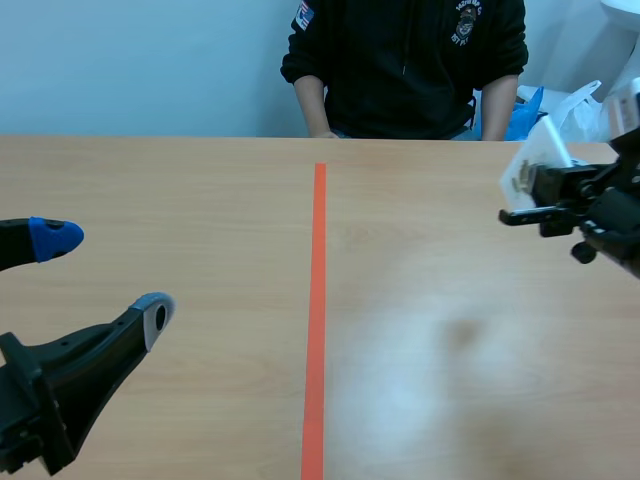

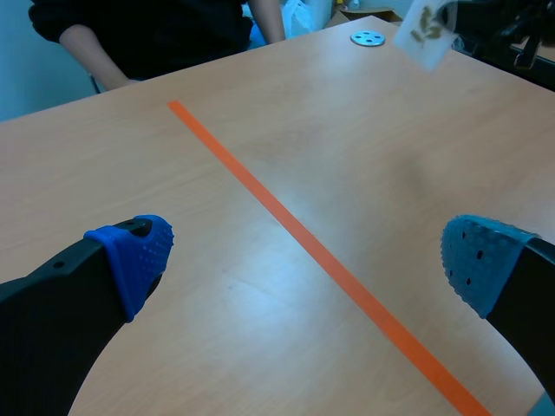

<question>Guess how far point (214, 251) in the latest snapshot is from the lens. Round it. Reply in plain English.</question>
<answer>The range from the camera to point (214, 251) in the latest snapshot is 38 centimetres.</answer>
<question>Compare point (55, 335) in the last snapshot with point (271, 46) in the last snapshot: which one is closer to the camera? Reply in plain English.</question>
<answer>Checking point (55, 335) in the last snapshot against point (271, 46) in the last snapshot, the one with less depth is point (55, 335) in the last snapshot.</answer>
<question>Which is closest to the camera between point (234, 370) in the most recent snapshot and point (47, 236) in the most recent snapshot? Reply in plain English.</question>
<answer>Of point (234, 370) in the most recent snapshot and point (47, 236) in the most recent snapshot, the lower depth value goes to point (234, 370) in the most recent snapshot.</answer>
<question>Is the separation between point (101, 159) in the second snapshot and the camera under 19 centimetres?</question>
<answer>no</answer>
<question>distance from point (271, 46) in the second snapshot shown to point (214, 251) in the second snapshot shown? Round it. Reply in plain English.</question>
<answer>The 3D distance between point (271, 46) in the second snapshot shown and point (214, 251) in the second snapshot shown comes to 51 centimetres.</answer>
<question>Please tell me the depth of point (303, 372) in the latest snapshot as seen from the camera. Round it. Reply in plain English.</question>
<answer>The distance from the camera to point (303, 372) in the latest snapshot comes out to 30 centimetres.</answer>
